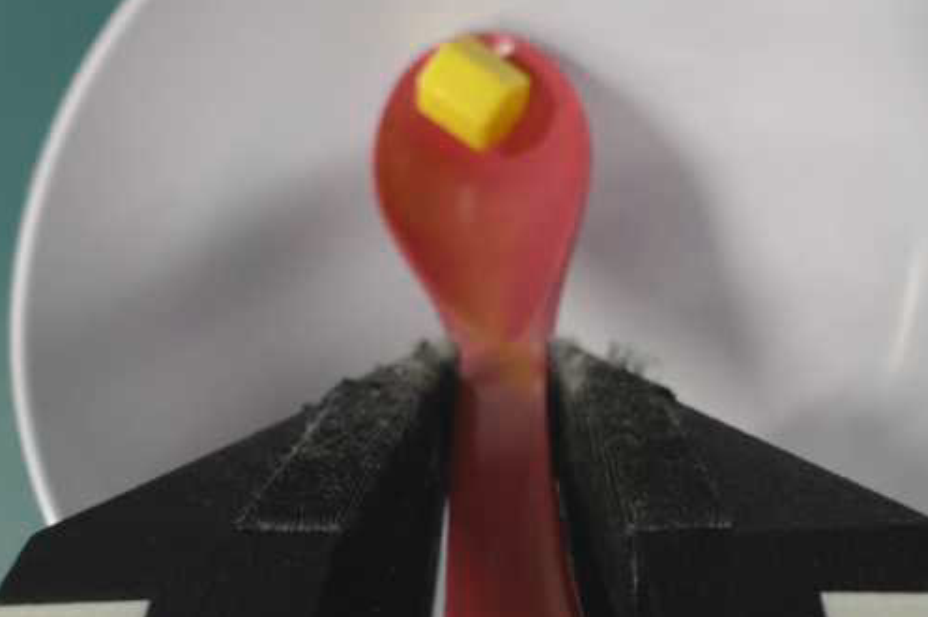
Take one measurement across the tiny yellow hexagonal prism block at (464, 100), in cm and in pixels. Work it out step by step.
Actual span: about 1.7 cm
Opposite edges: (444, 130), (497, 53)
Apparent span = sqrt((497 - 444)^2 + (130 - 53)^2) = 93 px
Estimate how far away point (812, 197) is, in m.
0.205
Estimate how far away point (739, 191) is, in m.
0.217
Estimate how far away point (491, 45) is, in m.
0.218
